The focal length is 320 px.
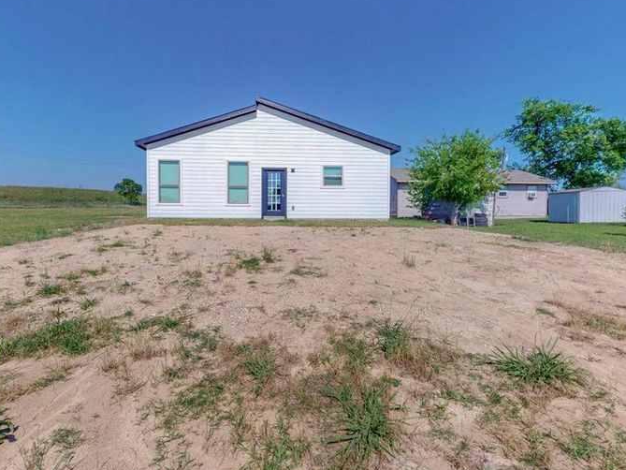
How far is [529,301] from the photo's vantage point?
3.88m

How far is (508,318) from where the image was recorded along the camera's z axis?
3.35 metres

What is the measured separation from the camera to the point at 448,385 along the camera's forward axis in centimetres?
229

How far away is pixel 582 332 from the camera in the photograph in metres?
3.01

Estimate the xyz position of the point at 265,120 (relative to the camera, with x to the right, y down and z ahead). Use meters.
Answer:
(-1.94, -4.72, 13.01)

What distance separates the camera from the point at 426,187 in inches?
624

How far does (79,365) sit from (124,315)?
95cm

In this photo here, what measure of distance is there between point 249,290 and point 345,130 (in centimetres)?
1050

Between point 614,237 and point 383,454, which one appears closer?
point 383,454

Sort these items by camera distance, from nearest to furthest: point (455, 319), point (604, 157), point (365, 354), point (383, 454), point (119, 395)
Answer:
point (383, 454)
point (119, 395)
point (365, 354)
point (455, 319)
point (604, 157)

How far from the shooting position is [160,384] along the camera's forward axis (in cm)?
236

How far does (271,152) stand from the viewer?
13170 mm

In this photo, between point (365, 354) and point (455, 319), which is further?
point (455, 319)

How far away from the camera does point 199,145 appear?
1285 centimetres

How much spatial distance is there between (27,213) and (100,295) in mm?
22738

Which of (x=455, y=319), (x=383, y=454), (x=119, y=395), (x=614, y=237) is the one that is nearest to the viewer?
(x=383, y=454)

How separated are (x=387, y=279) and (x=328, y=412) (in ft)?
9.46

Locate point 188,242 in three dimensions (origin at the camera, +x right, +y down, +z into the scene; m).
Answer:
(-2.79, 0.16, 7.33)

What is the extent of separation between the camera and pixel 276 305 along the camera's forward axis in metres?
3.70

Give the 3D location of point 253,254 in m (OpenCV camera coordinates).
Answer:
(-1.14, 0.35, 6.22)

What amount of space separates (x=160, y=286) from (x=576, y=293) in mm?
5528

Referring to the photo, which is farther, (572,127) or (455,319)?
(572,127)

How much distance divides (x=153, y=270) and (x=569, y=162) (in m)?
40.0
